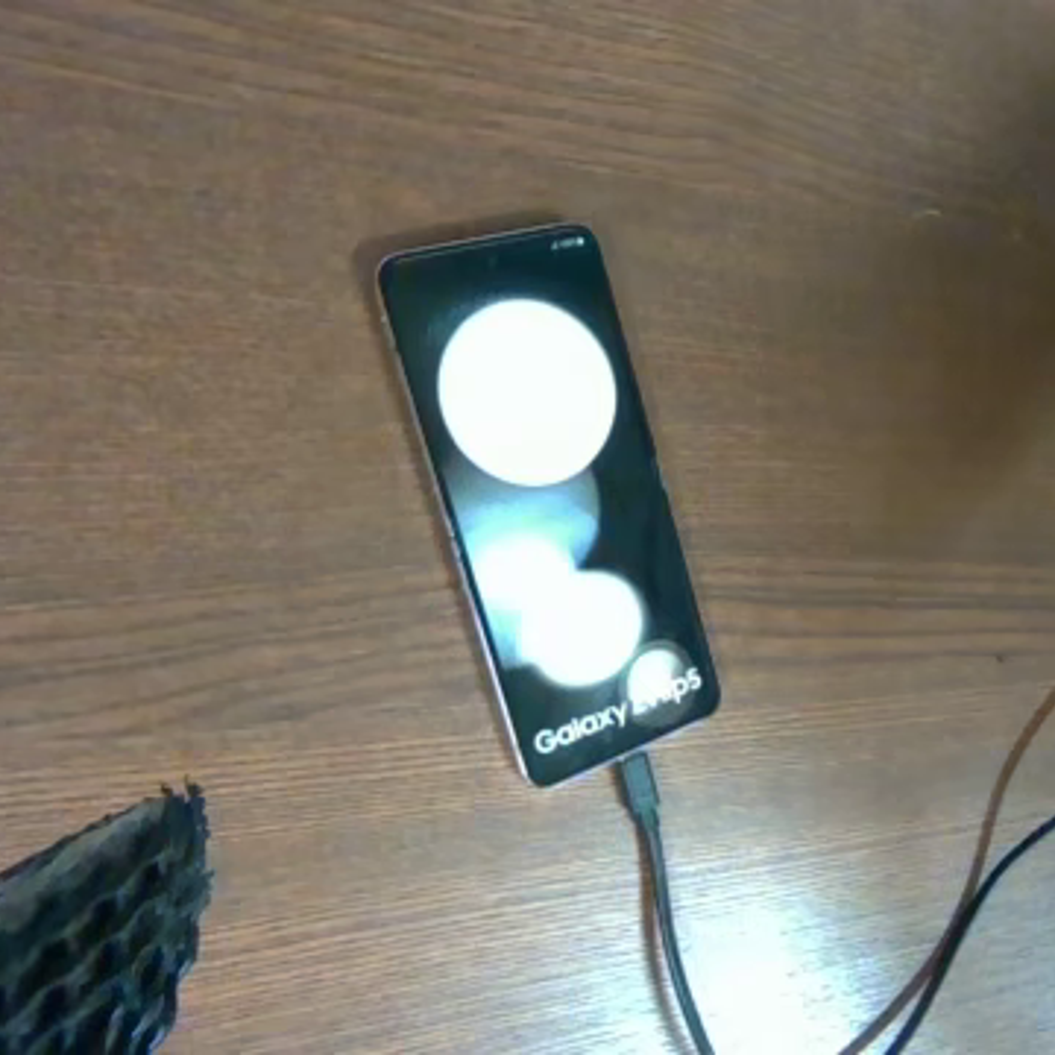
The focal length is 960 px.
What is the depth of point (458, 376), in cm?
28.0
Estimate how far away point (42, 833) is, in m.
0.238
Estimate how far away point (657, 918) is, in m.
0.313
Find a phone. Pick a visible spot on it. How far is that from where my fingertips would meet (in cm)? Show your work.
Where the fingertips would meet: at (654, 866), depth ≈ 9.5 cm
Phone: at (496, 303), depth ≈ 28.6 cm
Forward = object depth − fingertip depth = 28.6 − 9.5 = 19.1 cm
Right of the fingertips ≈ -4.9 cm
Down from the fingertips ≈ -10.2 cm
Straight-line distance = √(forward² + right² + down²) = √(19.1² + (-4.9)² + (-10.2)²) = 22.2 cm
